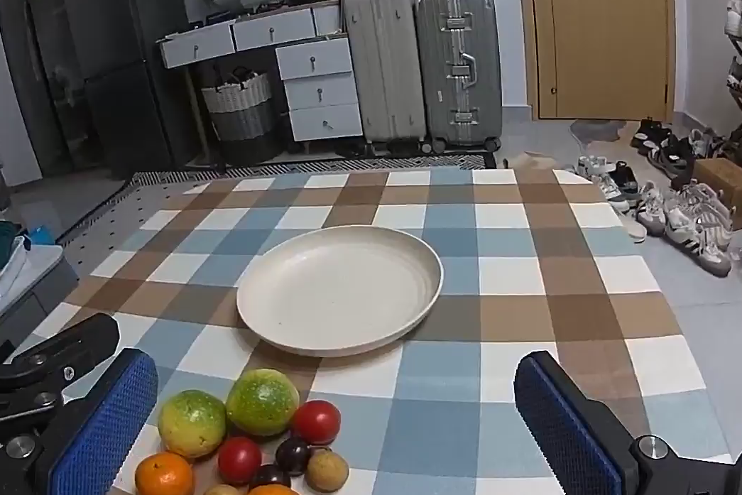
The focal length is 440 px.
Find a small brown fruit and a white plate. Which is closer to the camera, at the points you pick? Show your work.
Small brown fruit: at (329, 471), depth ≈ 24.0 cm
White plate: at (333, 292), depth ≈ 43.3 cm
Depths: 24.0 < 43.3
Answer: small brown fruit
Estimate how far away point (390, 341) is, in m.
0.342
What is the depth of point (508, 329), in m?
0.351
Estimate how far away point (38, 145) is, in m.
2.604
